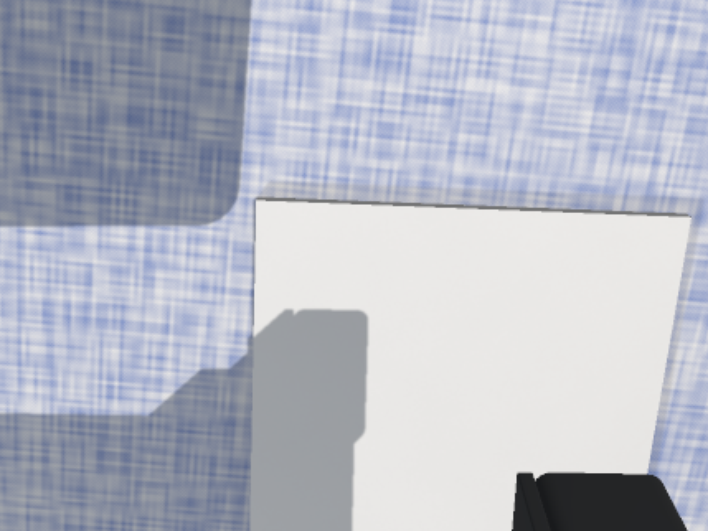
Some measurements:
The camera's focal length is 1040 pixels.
Operator: What distance is the tile at (444, 371) from the camera at?
[A] 29.4 cm
[B] 19.4 cm
[C] 12.8 cm
Robot: [B] 19.4 cm
Operator: i need the depth for the surface at (472, 32)
[A] 11.5 cm
[B] 17.5 cm
Robot: [B] 17.5 cm
Operator: From the camera, how far is the surface at (510, 122)?
[A] 18.1 cm
[B] 9.8 cm
Robot: [A] 18.1 cm
